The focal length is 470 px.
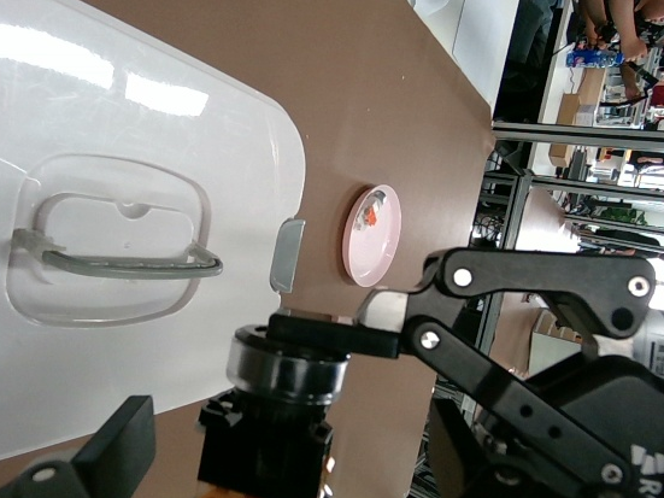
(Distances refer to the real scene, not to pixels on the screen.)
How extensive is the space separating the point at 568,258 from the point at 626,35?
7.254 ft

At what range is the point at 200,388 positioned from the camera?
1.157 ft

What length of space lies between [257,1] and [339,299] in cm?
46.3

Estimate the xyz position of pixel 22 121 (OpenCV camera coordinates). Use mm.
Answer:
(-143, -59, 210)

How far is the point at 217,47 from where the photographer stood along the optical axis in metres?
0.472

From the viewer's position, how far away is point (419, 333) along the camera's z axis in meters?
0.169

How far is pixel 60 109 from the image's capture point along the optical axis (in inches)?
8.79

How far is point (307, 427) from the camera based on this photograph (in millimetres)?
162

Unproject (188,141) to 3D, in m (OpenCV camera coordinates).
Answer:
(-0.090, -0.067, 0.290)

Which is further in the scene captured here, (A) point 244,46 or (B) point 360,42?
(B) point 360,42

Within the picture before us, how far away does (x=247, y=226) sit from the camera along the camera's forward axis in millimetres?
351

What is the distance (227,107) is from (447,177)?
85.5cm

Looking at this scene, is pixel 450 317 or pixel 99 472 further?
pixel 450 317

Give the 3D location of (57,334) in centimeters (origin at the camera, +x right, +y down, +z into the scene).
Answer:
(-14.9, 4.6, 24.8)

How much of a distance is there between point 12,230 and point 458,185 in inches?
42.01

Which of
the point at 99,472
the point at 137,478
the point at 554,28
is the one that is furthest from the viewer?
the point at 554,28

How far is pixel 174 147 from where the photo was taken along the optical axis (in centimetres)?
28.3

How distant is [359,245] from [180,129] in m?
0.524

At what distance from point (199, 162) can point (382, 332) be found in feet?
0.616

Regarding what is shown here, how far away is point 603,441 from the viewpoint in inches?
6.17

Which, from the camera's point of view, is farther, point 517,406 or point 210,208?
point 210,208

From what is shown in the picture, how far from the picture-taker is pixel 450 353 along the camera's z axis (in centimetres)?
16.6

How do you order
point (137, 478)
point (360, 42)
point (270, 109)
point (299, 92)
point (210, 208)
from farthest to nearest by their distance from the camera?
point (360, 42) → point (299, 92) → point (270, 109) → point (210, 208) → point (137, 478)
